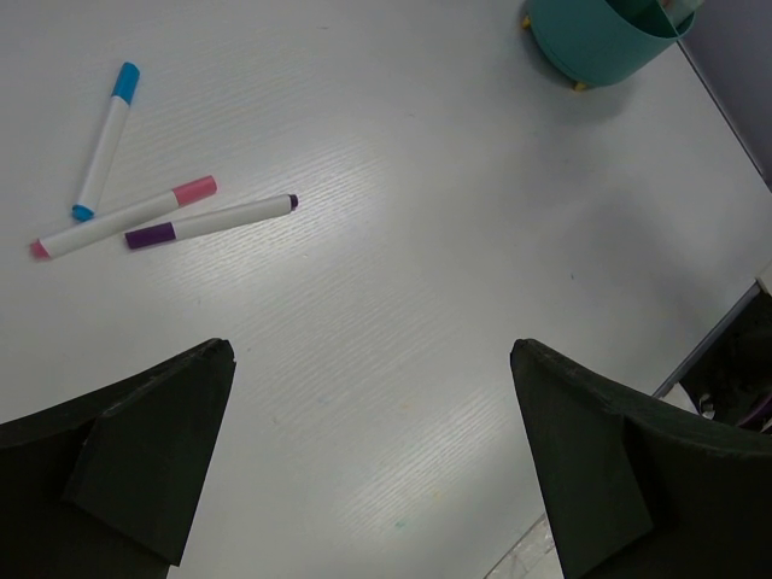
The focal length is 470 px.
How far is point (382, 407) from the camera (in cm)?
35.3
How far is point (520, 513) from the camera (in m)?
0.375
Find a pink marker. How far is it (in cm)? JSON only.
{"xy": [109, 223], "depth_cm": 30.7}
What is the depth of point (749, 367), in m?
0.479
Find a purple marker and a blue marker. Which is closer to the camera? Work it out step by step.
Purple marker: at (280, 205), depth ≈ 35.2 cm
Blue marker: at (85, 208), depth ≈ 30.1 cm
Comparison: 30.1 < 35.2
Closer: blue marker
